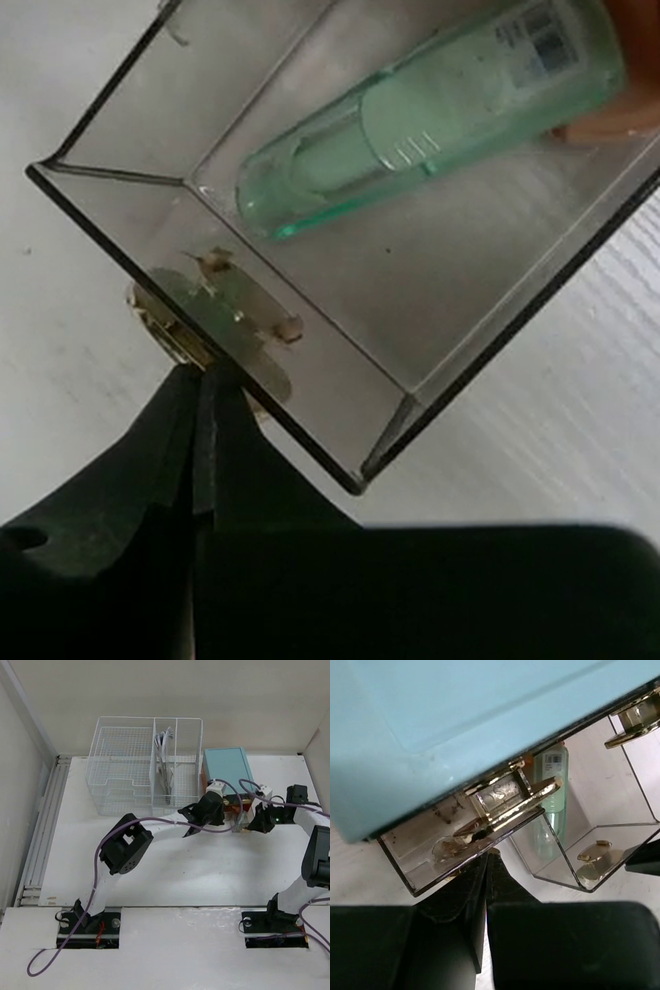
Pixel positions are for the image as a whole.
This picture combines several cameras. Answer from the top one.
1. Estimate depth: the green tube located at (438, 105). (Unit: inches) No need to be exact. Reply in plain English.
The z-distance from the camera to the green tube located at (438, 105) is 6 in.
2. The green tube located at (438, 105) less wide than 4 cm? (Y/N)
Y
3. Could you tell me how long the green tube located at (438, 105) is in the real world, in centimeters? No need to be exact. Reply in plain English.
Judging from the image, the green tube located at (438, 105) is about 9 cm long.
